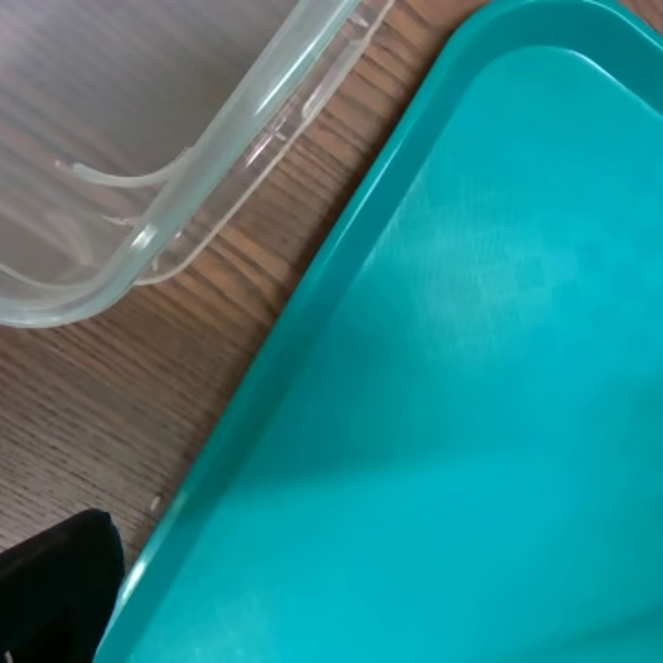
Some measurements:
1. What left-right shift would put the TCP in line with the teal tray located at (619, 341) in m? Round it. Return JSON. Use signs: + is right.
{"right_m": 0.08}
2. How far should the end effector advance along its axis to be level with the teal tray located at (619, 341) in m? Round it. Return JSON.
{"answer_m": 0.14}
